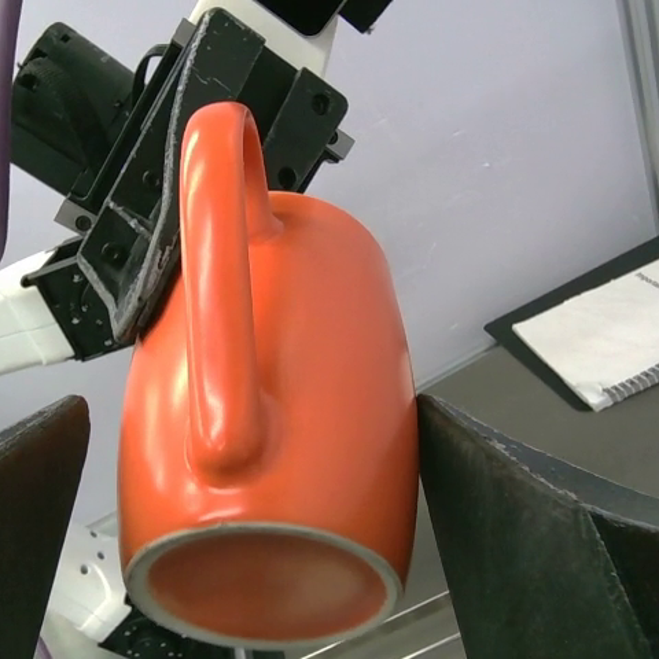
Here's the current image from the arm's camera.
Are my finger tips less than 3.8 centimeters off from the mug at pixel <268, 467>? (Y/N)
N
